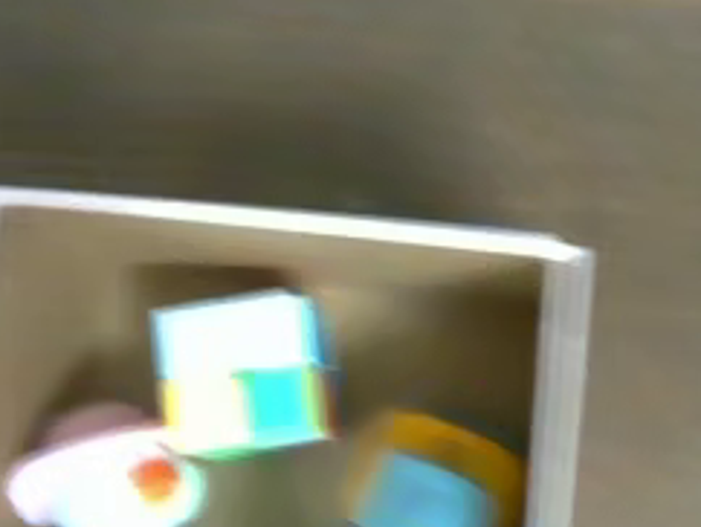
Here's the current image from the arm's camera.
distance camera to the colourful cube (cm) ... 32.5
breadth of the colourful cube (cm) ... 5.7
